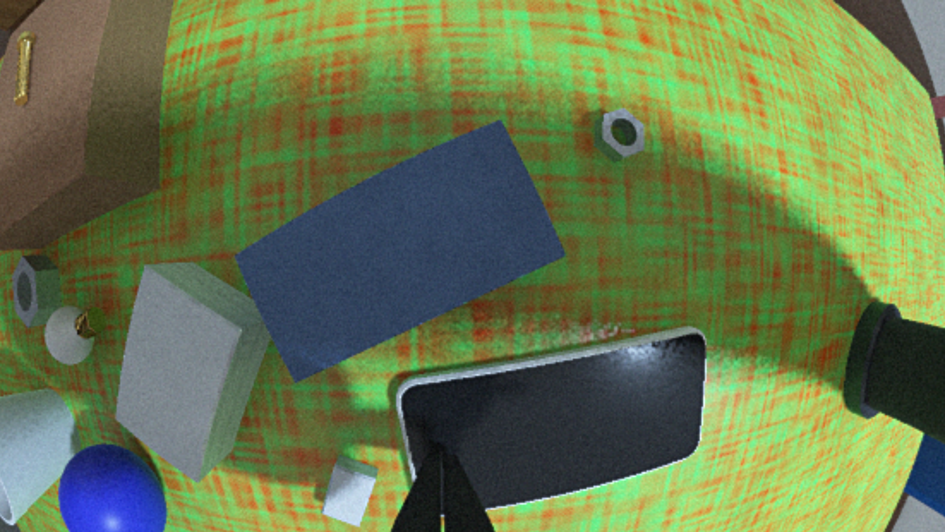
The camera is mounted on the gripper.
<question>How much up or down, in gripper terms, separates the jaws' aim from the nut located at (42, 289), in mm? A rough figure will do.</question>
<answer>Approximately 75 millimetres up.</answer>
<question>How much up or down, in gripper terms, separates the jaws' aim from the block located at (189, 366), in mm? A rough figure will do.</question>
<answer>Approximately 44 millimetres up.</answer>
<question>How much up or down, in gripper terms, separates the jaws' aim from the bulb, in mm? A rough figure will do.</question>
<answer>Approximately 51 millimetres up.</answer>
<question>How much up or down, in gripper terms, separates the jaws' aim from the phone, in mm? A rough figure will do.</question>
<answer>Approximately 17 millimetres up.</answer>
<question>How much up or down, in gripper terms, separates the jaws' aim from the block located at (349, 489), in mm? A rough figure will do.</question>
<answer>Approximately 18 millimetres down.</answer>
